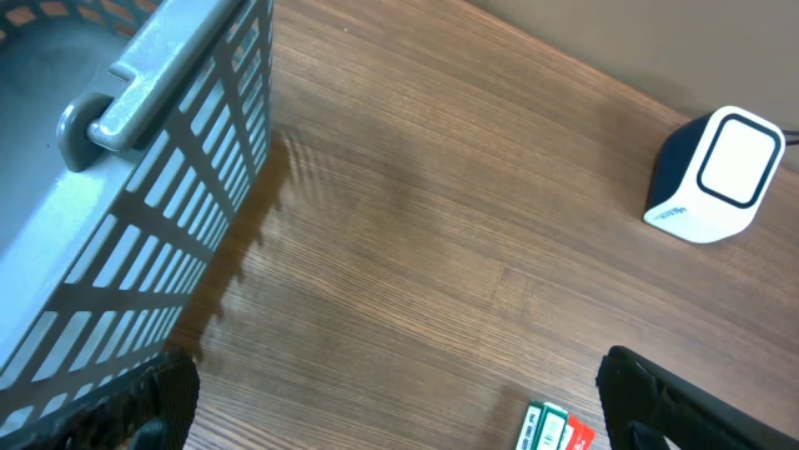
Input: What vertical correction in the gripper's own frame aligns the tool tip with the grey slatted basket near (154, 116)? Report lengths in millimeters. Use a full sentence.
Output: For the arm to point straight at the grey slatted basket near (154, 116), its up/down shift in gripper coordinates is 51 millimeters up.
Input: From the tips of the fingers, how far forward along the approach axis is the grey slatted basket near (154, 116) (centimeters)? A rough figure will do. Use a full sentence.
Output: Moving straight along its axis, the tool tip reaches the level of the grey slatted basket near (154, 116) after 4 centimeters.
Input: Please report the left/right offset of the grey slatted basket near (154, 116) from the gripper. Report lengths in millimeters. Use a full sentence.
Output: The left/right gap between the gripper fingers and the grey slatted basket near (154, 116) measures 67 millimeters left.
